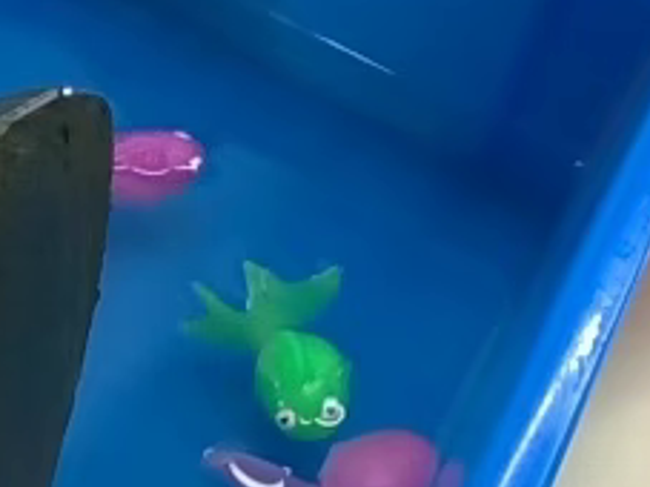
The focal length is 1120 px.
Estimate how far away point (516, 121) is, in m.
0.27
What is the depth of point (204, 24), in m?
0.29
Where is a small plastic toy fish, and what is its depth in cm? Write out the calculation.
Position in the image: (156, 161)
Endpoints: (158, 130), (158, 201)
Size in the image = 201 − 130 = 71 px
Real size ≈ 1.7 cm
Depth = focal length × real size / size in the image = 1120 × 1.7 / 71 = 26.8 cm
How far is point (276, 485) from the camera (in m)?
0.20
